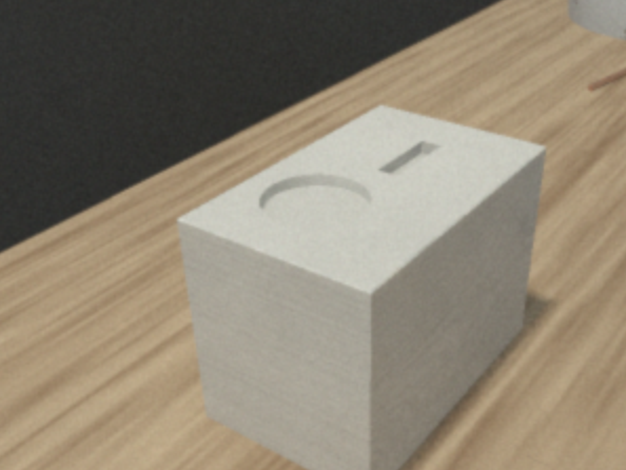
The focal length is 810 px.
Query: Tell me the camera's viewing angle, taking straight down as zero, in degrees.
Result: Roughly 60 degrees.
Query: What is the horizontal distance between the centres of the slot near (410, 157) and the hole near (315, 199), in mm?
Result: Roughly 38mm.
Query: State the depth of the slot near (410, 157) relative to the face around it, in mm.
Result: Roughly 4mm.
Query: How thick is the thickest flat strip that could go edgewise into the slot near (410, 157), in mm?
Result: Roughly 7mm.
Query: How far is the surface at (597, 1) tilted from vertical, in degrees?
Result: Roughly 5 degrees.
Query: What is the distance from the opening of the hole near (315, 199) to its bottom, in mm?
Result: Roughly 4mm.
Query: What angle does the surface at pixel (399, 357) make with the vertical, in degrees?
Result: Roughly 0 degrees.
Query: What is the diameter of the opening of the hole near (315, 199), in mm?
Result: Roughly 31mm.
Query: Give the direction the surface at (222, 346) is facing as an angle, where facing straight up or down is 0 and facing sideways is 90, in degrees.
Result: Roughly 90 degrees.
